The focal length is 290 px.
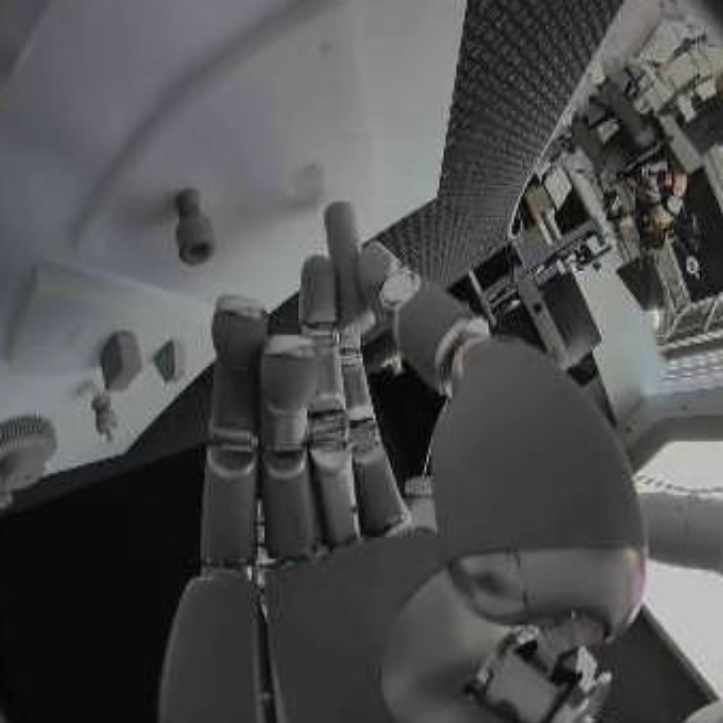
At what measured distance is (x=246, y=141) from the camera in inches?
3.41

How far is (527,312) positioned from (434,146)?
106.8 centimetres

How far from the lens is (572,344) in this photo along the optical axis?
1.009 m

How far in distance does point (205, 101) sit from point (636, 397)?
13.759 feet

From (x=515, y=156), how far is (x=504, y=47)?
0.439 ft

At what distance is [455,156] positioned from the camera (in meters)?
0.176

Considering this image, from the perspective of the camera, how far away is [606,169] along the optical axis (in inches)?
55.76

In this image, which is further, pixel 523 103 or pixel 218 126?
pixel 523 103

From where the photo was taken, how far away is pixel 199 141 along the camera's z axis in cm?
7.6

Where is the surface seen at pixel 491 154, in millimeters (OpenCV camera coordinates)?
(100, -136, 193)

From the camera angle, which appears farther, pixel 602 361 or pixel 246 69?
pixel 602 361

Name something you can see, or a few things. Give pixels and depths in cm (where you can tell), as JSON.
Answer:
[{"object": "small peg", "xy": [190, 225], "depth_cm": 8.4}, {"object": "gear", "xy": [13, 451]}, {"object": "board", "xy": [229, 28]}]

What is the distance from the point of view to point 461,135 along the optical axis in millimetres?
156

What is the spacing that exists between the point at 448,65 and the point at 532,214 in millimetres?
1209

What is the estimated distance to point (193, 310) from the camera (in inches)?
6.11

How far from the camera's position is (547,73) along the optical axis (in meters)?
0.122

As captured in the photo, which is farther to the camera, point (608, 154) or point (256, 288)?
point (608, 154)

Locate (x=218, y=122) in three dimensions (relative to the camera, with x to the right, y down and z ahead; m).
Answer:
(-0.047, -0.059, 0.074)
